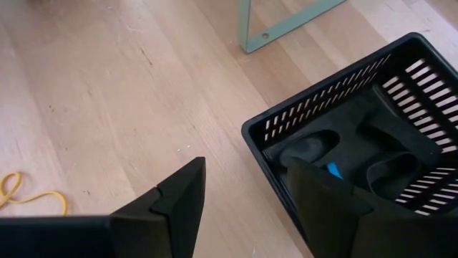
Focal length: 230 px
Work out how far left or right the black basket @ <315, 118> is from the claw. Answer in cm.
6.8 cm to the right

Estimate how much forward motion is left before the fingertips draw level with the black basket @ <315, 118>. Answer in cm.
10.3 cm

